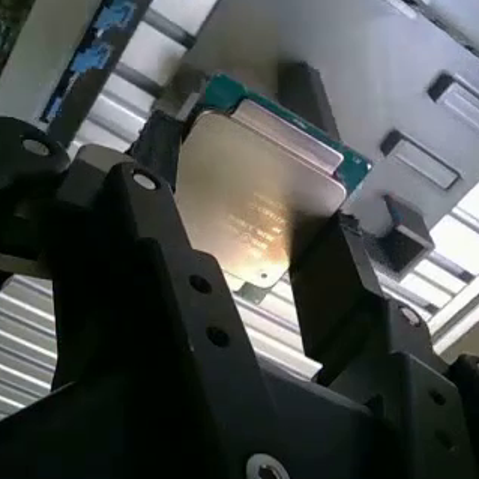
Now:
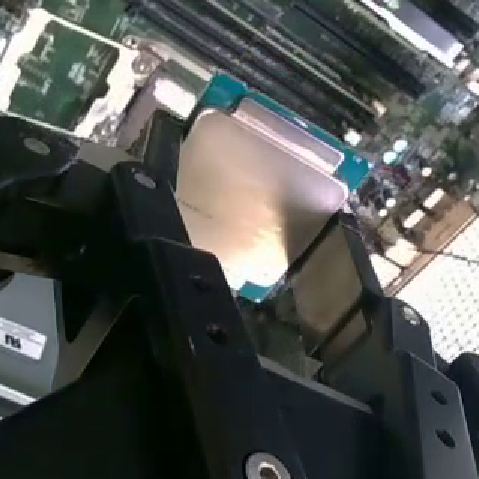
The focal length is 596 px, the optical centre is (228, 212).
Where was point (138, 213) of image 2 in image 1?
on the gripper
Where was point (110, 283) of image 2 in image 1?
on the gripper
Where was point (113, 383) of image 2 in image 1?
on the gripper
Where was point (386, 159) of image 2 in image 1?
out of view
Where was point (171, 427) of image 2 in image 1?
on the gripper
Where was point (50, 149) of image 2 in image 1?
on the gripper
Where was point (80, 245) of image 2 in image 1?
on the gripper
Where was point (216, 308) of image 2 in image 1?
on the gripper
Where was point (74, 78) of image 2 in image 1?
out of view
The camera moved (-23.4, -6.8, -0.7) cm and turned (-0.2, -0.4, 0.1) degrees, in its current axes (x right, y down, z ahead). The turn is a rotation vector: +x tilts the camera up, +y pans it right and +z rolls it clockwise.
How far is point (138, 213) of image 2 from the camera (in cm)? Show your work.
In image 1: it moves with the camera, so can't triangulate
Depth ≈ 10.0 cm
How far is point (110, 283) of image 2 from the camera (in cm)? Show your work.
In image 1: it moves with the camera, so can't triangulate
Depth ≈ 9.6 cm
